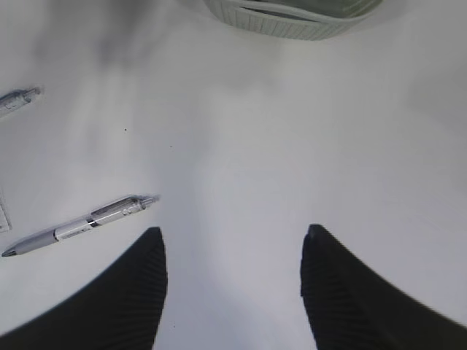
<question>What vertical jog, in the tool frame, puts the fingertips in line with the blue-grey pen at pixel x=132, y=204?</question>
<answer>down 10.2 cm</answer>
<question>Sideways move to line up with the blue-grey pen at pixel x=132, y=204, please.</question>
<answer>left 8.9 cm</answer>
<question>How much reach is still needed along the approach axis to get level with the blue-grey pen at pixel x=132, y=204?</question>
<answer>19.1 cm</answer>
